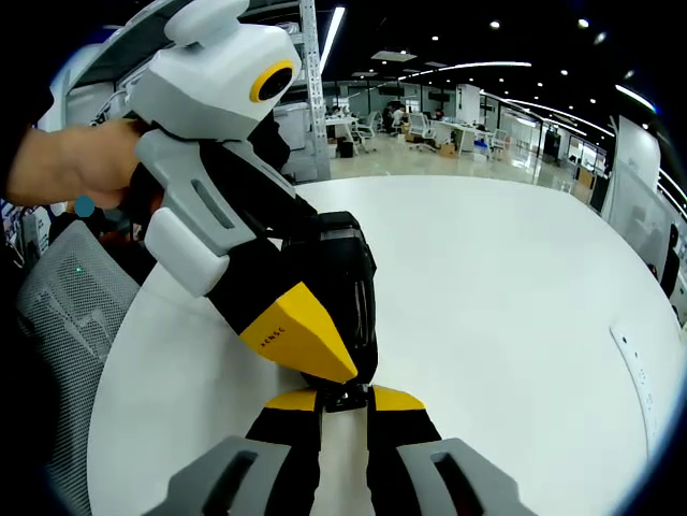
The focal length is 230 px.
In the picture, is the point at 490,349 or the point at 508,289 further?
the point at 508,289

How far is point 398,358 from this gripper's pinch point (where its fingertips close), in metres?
0.042

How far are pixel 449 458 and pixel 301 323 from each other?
0.216ft

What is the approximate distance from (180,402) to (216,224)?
0.154 m

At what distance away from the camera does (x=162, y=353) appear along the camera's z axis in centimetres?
15.6

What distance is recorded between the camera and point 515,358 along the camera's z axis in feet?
0.439

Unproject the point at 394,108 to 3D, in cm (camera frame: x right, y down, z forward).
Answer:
(122.9, -426.3, 457.2)

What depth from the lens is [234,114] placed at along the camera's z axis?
0.080 metres

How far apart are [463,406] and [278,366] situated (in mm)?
133

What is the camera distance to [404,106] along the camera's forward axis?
4.544m

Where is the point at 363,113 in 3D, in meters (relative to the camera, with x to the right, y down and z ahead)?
(0.437, -4.149, 4.763)

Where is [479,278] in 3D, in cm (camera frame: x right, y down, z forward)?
(13.6, 0.4, 20.5)

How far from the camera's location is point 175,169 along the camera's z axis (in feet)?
0.203

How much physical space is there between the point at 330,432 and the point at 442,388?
0.079 meters

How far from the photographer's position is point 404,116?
4.423 m

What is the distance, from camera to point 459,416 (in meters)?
0.112

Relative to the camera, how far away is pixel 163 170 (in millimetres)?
57

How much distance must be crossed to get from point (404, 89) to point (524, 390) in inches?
258.69

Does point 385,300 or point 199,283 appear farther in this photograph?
point 385,300

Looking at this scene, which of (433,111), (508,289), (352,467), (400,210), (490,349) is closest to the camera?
(352,467)

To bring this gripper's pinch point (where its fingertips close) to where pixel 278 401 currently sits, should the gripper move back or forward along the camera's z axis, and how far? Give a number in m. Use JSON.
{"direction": "back", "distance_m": 0.039}

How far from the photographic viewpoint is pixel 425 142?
4014 mm

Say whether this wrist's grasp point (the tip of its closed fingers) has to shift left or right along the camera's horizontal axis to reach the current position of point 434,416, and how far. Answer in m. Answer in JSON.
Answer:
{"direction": "right", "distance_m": 0.051}

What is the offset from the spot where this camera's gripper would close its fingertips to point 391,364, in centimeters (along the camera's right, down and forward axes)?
(2.7, 0.1, 2.3)

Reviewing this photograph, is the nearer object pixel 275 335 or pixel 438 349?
pixel 275 335

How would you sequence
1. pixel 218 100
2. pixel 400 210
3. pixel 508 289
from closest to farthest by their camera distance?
pixel 218 100
pixel 508 289
pixel 400 210

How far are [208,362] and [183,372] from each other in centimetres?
2.9
